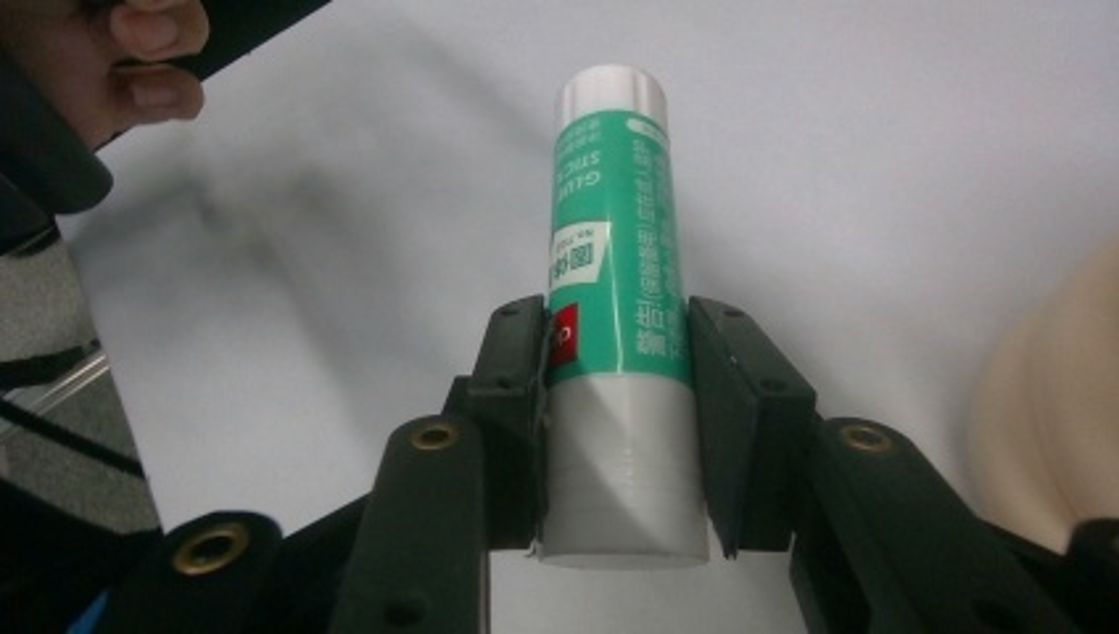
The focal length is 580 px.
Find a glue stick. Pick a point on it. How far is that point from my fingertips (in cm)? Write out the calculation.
Where the fingertips would meet: pixel (604, 350), depth ≈ 11.2 cm
Glue stick: pixel (624, 521), depth ≈ 6.9 cm
Ahead = object depth - fingertip depth = 6.9 - 11.2 = -4.3 cm
Right of the fingertips ≈ -0.1 cm
Down from the fingertips ≈ 1.8 cm
Distance = √(ahead² + right² + down²) = √((-4.3)² + (-0.1)² + 1.8²) = 4.7 cm
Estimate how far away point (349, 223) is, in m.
0.245
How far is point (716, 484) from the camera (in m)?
0.076
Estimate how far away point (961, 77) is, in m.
0.216
